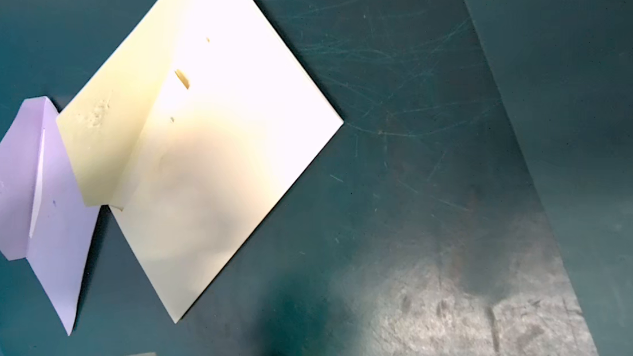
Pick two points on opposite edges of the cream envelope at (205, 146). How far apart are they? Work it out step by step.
Physical size ≈ 12.2 cm
Endpoints: (105, 62), (275, 204)
Size in pixels = √((275 − 105)² + (204 − 62)²) = 222 px
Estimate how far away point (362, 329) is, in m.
0.21
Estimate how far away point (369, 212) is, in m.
0.19
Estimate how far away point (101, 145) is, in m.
0.26
